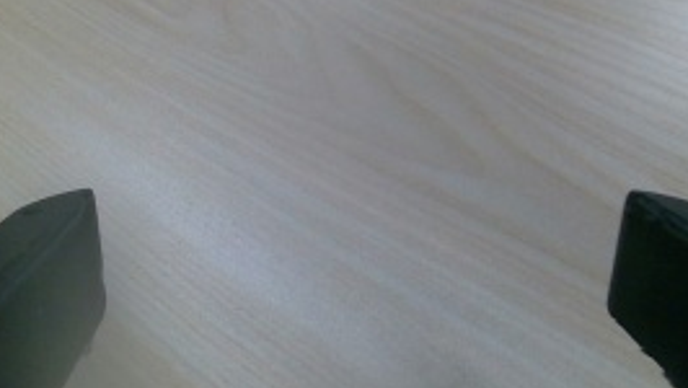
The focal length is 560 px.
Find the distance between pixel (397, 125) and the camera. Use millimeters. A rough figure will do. About 187 mm from the camera.
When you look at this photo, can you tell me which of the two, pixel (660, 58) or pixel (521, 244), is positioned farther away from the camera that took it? That would be pixel (660, 58).
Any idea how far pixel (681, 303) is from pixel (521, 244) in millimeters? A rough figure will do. It's about 84 mm.
